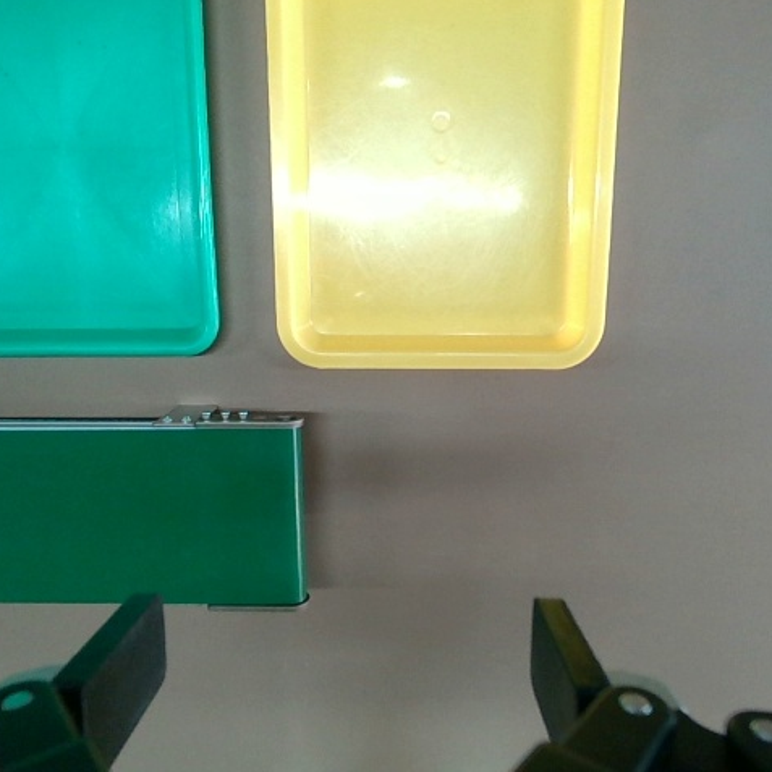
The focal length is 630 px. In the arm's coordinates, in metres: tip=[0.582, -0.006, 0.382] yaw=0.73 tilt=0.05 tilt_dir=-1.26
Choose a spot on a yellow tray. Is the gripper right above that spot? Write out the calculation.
Yellow tray: at (444, 123)
Spot straight below the gripper: (388, 381)
Offset right in the image ~ 0.049 m
Offset up in the image ~ 0.210 m
Image right, in the arm's axes = (cos(yaw), sin(yaw)) = (cos(0.73), sin(0.73)) = (0.745, 0.667)
Image up, in the arm's axes = (-sin(yaw), cos(yaw)) = (-0.667, 0.745)
Move = offset right * image right + offset up * image up = 0.049 * (0.745, 0.667) + 0.210 * (-0.667, 0.745) = (-0.104, 0.189) m
New position = tip + move = (0.582, -0.006) + (-0.104, 0.189) = (0.478, 0.183) m
Distance to move = sqrt((-0.104)**2 + 0.189**2) = 0.216 m
Lined up (within 0.02 m)? 0.216 >= 0.02, so no
